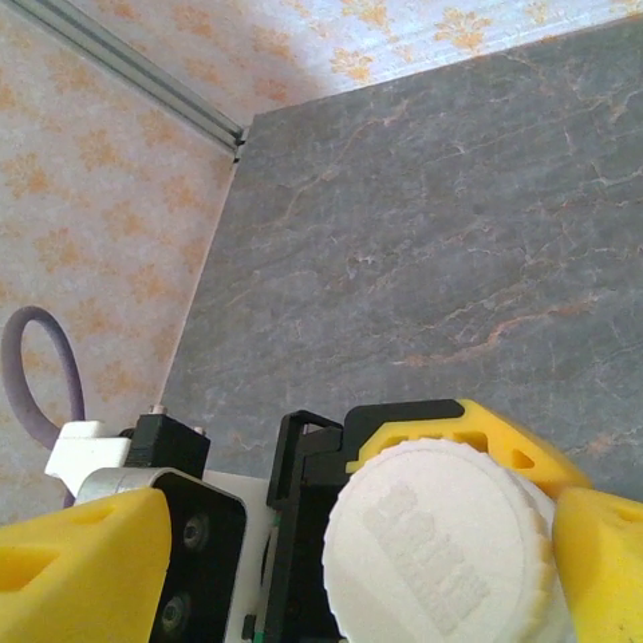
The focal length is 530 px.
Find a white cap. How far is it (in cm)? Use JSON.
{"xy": [438, 543], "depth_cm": 9.4}
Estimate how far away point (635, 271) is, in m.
0.368
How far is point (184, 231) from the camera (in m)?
0.783
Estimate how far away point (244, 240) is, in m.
0.681
